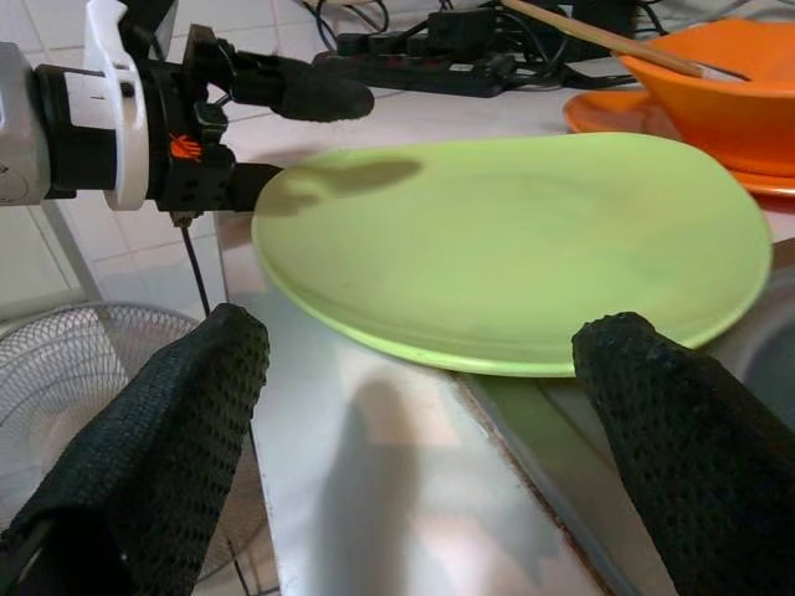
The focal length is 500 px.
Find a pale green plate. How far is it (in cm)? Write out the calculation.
Position in the image: (467, 255)
Edge pixels: (270, 273), (769, 243)
Apparent size = sqrt((769 - 270)**2 + (273 - 243)**2) = 500 px
Actual size ~ 18.4 cm
Distance = focal length * actual size / apparent size = 500 * 18.4 / 500 = 18.4 cm
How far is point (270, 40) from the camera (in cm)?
66.4
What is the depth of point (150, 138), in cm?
20.2
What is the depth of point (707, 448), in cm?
6.4
